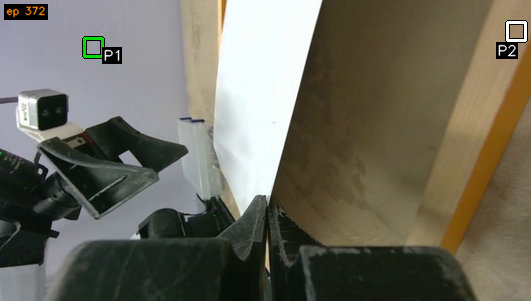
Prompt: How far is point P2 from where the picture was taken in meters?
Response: 0.100

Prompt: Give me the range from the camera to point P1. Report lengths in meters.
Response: 0.605

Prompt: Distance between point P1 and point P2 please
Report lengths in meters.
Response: 0.730

